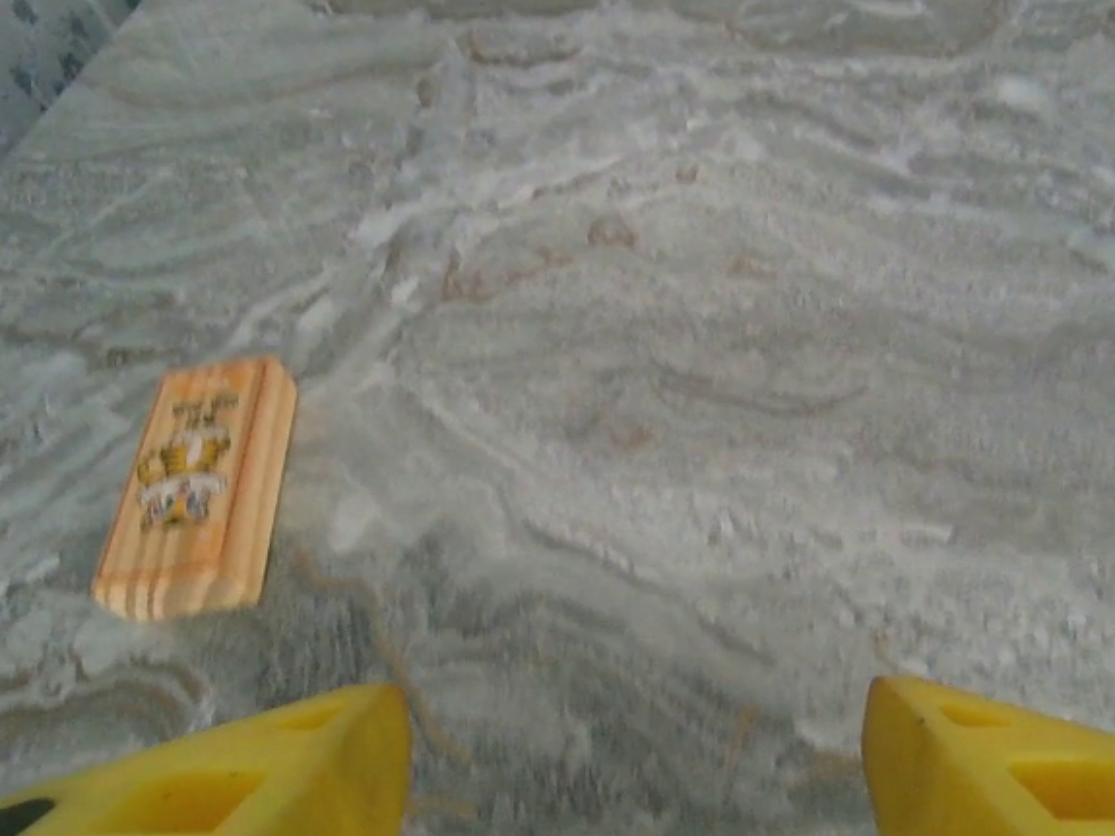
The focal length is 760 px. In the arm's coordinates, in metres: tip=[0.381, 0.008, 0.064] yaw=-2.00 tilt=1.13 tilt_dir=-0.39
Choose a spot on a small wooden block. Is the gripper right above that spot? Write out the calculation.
Small wooden block: pixel (194, 483)
Where the gripper would land: (655, 815)
Gap right in the image ≈ -0.099 m
Gap up in the image ≈ 0.065 m
Image right, in the arm's axes = (cos(yaw), sin(yaw)) = (cos(-2.00), sin(-2.00)) = (-0.416, -0.909)
Image up, in the arm's axes = (-sin(yaw), cos(yaw)) = (0.909, -0.416)
Move = gap right × image right + gap up × image up = -0.099 × (-0.416, -0.909) + 0.065 × (0.909, -0.416) = (0.100, 0.063) m
New position = tip + move = (0.381, 0.008) + (0.100, 0.063) = (0.481, 0.071) m
Distance to move = √(0.100² + 0.063²) = 0.118 m
Lined up (within 0.02 m)? 0.118 ≥ 0.02, so no
